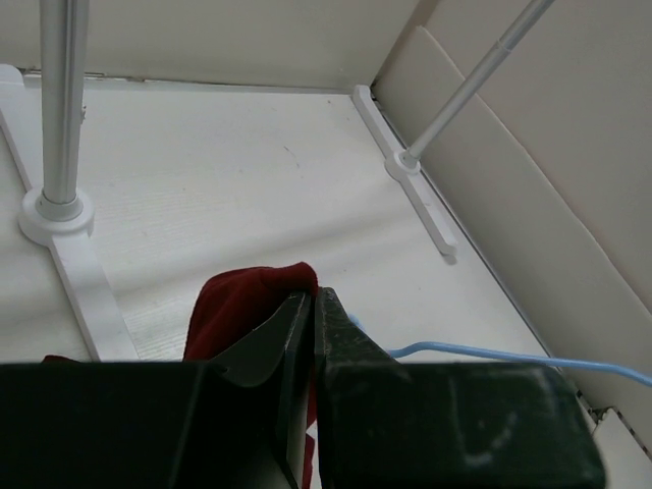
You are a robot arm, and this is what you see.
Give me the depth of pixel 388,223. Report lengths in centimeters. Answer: 62.2
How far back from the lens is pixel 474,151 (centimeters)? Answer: 72.2
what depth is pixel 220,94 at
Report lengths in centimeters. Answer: 58.8
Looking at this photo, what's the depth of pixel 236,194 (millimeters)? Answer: 505
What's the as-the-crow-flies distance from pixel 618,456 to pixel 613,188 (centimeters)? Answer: 40.1
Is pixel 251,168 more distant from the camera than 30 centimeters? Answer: Yes
